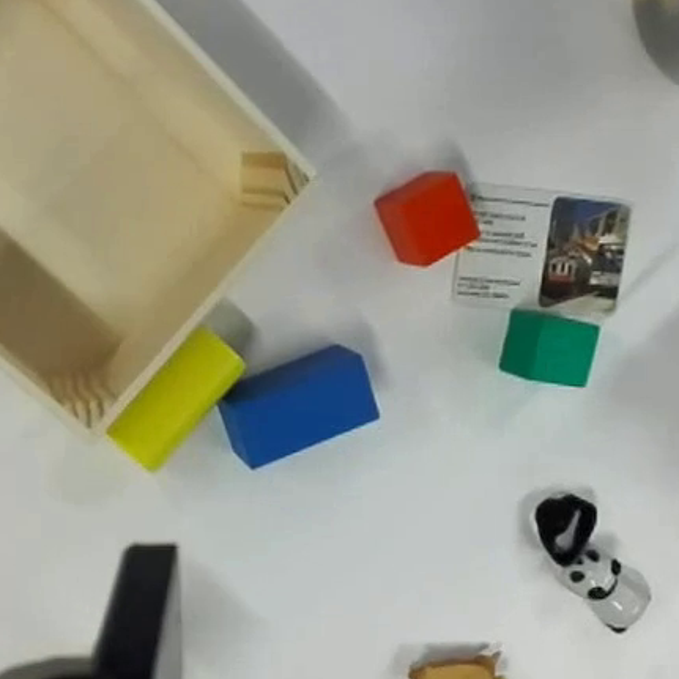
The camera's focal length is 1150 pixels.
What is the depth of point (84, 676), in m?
0.119
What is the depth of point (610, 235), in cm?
53.1
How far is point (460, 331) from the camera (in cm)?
52.1
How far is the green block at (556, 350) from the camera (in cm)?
50.5
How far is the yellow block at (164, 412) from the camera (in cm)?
46.2
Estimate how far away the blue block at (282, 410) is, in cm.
47.9
